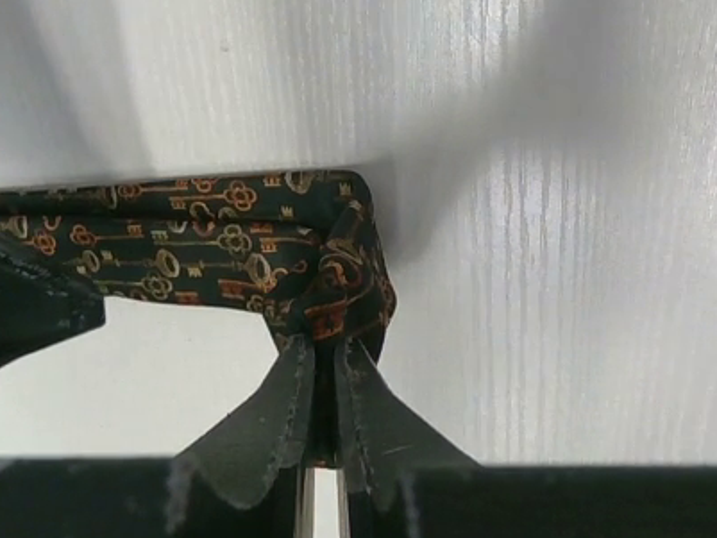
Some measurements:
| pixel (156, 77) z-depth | 229 mm |
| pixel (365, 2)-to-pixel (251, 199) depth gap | 37 mm |
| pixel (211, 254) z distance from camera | 238 mm |
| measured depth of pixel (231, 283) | 240 mm |
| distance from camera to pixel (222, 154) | 234 mm |
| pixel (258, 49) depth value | 211 mm |
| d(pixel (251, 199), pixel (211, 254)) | 25 mm |
